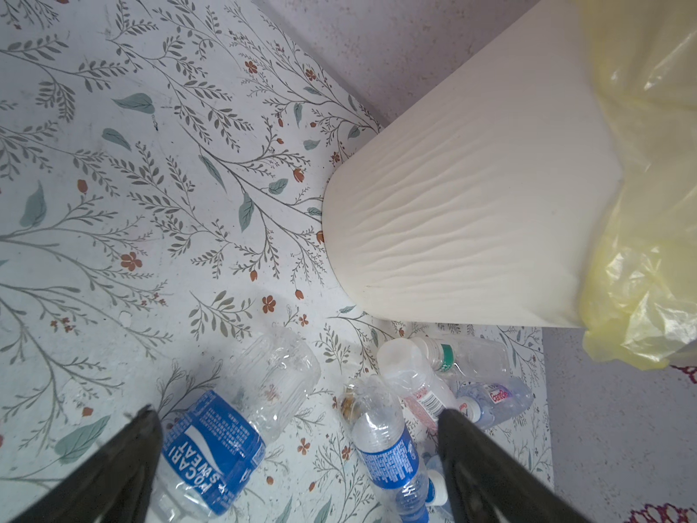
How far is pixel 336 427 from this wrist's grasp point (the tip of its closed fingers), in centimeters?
25.8

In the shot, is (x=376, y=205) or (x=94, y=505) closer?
(x=94, y=505)

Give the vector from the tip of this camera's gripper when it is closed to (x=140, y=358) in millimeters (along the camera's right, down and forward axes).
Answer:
(-145, 20, 112)

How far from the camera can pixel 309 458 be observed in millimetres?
292

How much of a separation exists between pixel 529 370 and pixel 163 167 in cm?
76.3

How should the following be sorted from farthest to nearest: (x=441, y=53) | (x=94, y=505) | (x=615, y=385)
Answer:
(x=615, y=385) → (x=441, y=53) → (x=94, y=505)

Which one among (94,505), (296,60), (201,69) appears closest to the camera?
(94,505)

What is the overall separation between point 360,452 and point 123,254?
28.2cm

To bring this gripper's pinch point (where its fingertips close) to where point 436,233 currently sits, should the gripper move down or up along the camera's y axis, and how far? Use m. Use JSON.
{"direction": "up", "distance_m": 0.071}

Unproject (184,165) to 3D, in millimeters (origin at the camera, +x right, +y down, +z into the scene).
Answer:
(-155, -84, 253)

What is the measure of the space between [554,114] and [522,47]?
55mm

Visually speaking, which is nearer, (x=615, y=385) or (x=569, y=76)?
(x=569, y=76)

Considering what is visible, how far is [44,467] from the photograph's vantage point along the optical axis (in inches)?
6.23

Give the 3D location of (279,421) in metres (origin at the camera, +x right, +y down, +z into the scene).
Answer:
(-0.067, 0.140, 0.269)

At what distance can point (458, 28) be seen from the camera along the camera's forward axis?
1.348 ft

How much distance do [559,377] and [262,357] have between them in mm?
769

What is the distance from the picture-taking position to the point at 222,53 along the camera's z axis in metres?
0.303

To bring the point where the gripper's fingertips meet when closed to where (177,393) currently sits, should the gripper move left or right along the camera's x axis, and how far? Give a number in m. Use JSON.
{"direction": "left", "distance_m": 0.123}

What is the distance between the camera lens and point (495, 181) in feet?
0.686

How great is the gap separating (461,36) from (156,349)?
504 millimetres

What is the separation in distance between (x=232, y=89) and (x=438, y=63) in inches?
12.19

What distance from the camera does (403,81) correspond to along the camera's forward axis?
0.481 m

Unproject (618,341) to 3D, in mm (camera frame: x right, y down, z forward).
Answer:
(153, 43, 197)

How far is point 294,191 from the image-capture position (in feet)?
1.108

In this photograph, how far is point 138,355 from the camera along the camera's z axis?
0.204 m

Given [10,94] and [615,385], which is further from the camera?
[615,385]

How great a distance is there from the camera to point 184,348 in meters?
0.227
